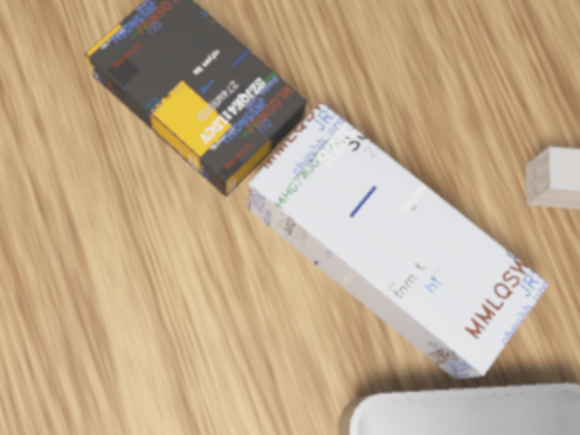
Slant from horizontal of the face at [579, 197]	89°
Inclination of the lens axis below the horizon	76°
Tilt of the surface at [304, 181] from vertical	90°
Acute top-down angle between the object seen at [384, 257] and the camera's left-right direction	39°
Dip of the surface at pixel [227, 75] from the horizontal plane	0°
